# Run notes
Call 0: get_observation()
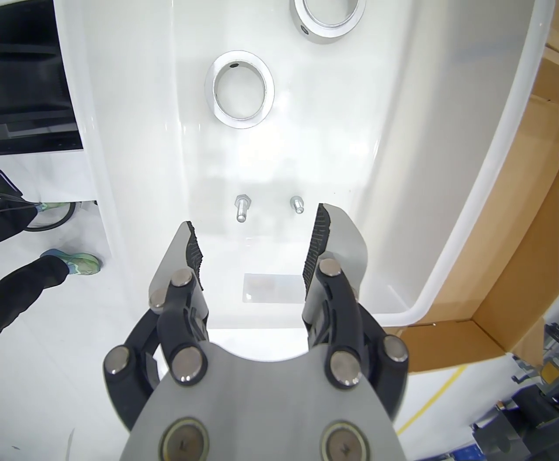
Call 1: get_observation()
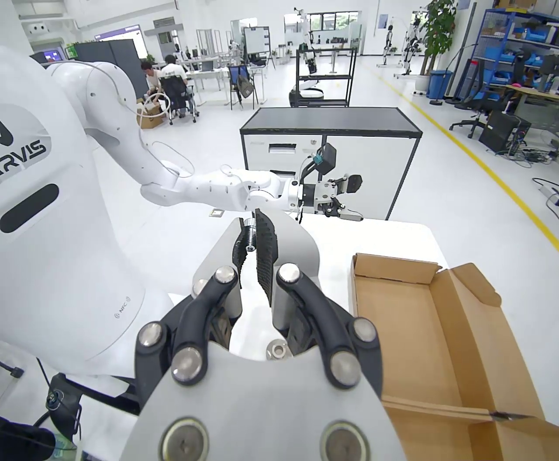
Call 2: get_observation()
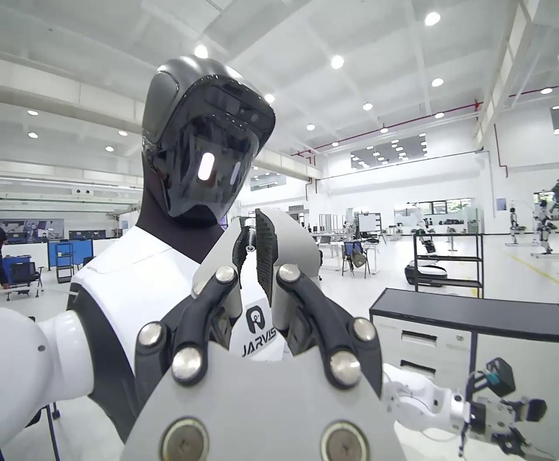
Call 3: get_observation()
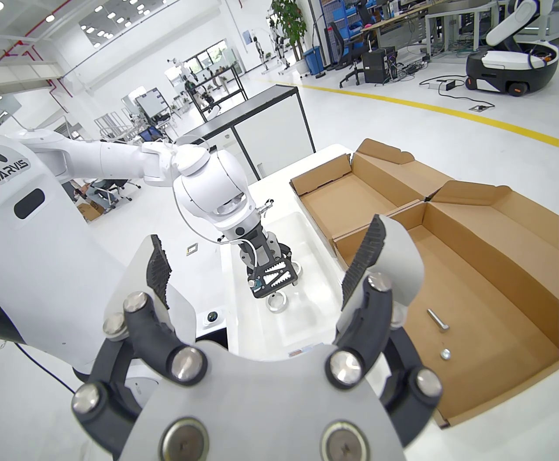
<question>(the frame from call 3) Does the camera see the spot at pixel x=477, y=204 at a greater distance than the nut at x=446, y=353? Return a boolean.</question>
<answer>True</answer>
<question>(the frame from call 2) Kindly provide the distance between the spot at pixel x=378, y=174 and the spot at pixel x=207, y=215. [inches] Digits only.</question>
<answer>306.0</answer>
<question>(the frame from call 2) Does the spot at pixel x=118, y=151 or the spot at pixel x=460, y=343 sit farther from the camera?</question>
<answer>spot at pixel x=118, y=151</answer>
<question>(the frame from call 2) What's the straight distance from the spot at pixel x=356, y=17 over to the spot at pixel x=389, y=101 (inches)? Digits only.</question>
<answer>102.8</answer>
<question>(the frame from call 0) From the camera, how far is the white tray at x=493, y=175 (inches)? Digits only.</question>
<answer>3.9</answer>
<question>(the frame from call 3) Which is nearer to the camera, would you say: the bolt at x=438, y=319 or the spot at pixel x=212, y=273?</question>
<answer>bolt at x=438, y=319</answer>
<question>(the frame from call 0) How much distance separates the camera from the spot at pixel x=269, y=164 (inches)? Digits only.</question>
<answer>7.3</answer>
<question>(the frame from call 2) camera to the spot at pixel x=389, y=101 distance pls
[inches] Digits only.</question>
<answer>220.9</answer>
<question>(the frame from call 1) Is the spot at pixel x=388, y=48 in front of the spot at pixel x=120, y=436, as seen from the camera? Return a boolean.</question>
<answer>False</answer>
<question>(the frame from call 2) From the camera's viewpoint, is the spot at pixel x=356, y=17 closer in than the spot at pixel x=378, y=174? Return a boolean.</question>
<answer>True</answer>
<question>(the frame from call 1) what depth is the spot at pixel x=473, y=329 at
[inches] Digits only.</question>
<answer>15.8</answer>
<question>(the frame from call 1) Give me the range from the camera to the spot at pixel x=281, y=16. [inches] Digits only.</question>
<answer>190.1</answer>
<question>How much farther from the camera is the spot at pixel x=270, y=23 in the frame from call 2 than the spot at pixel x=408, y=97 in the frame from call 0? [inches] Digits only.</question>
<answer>146.2</answer>
